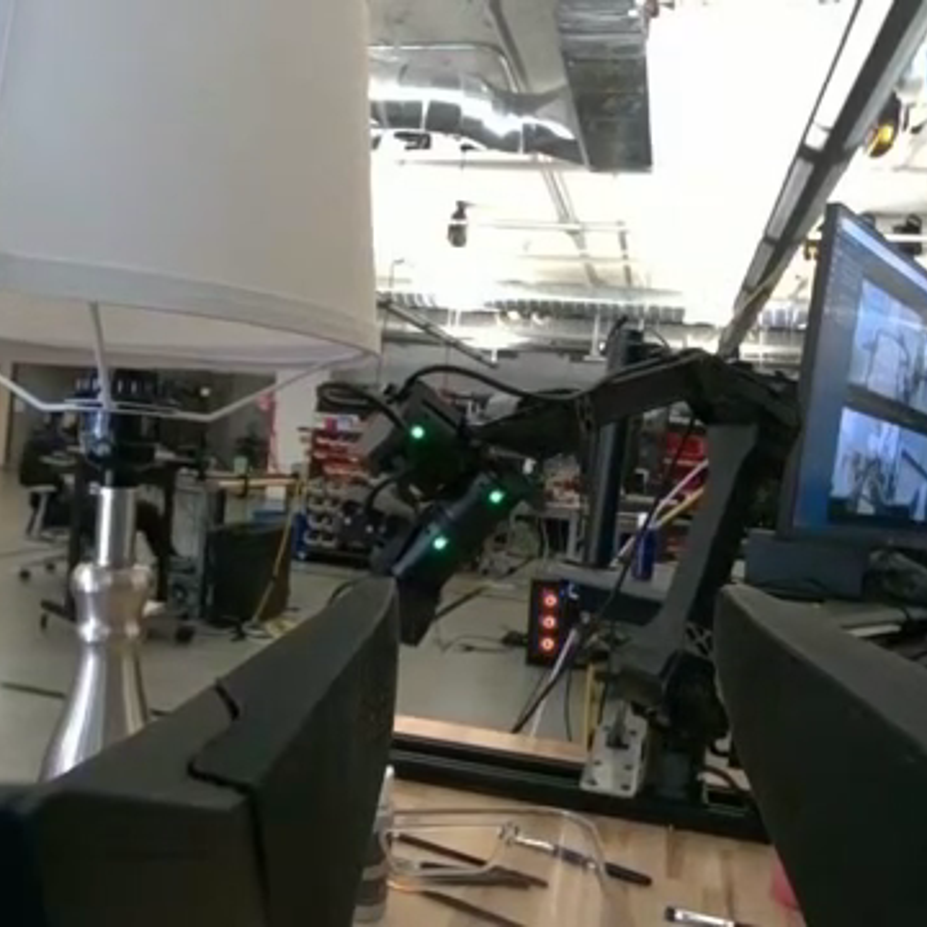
The TCP, moving up or down in the tool frame to center on the lamp at <104, 181>, needs to go 2.0 inches up.
The approach depth from the fingertips to the lamp at <104, 181> is about 10.5 inches.
With respect to the gripper tips, the lateral displacement of the lamp at <104, 181> is 6.6 inches to the left.
